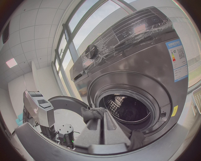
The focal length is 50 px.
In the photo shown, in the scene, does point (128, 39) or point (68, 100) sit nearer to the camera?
point (128, 39)

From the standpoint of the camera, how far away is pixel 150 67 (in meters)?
0.109

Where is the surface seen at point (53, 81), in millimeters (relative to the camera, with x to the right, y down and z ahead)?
(-2909, 74, 2715)

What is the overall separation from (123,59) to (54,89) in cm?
382.9

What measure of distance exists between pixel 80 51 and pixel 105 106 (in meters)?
1.292

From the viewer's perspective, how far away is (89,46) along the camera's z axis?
0.188m

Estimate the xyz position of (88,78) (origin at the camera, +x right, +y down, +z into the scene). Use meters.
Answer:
(-0.058, -0.011, 0.261)

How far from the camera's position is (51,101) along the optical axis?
0.863ft

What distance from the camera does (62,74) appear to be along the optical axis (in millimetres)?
2141

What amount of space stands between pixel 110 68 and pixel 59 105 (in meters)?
0.370

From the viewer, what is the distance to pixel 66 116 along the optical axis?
0.881 ft

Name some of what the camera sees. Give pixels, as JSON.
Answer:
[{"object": "white tiled ceiling", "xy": [31, 21]}]

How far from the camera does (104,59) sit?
17.6cm

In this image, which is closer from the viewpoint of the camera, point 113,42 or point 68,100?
point 113,42

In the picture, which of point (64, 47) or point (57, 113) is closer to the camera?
point (57, 113)

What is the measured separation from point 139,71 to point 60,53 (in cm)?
252.5

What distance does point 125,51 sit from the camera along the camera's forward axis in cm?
13.2

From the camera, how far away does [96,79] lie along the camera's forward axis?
0.236 m
